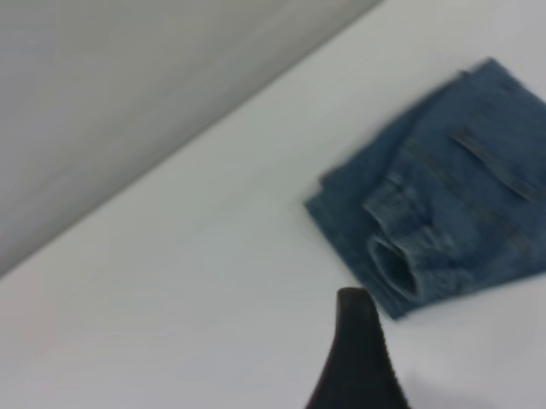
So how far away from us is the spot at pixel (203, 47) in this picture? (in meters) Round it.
around 0.67 meters
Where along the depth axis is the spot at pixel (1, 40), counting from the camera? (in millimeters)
around 498 millimeters
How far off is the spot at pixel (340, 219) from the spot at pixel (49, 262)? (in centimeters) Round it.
around 38 centimeters
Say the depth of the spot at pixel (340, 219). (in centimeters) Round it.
around 61 centimeters
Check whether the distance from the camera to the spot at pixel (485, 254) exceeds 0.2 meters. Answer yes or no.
yes
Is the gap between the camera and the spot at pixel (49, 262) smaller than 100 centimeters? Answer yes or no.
yes
